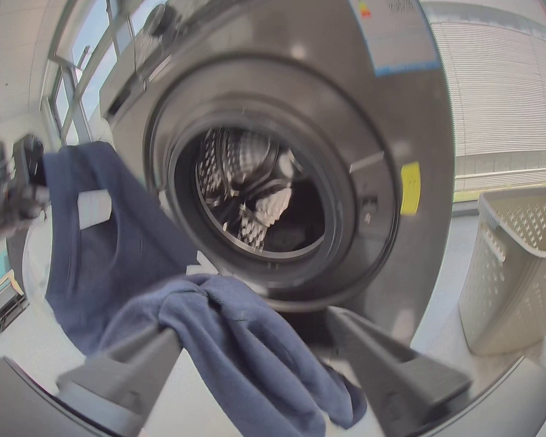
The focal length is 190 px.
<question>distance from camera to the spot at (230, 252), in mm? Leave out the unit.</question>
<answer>427</answer>
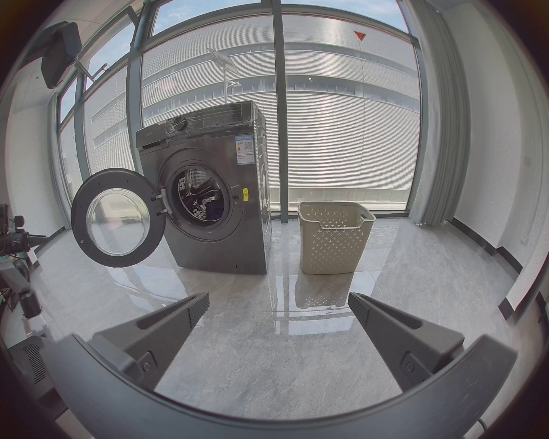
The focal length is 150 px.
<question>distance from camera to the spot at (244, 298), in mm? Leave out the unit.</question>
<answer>687</answer>
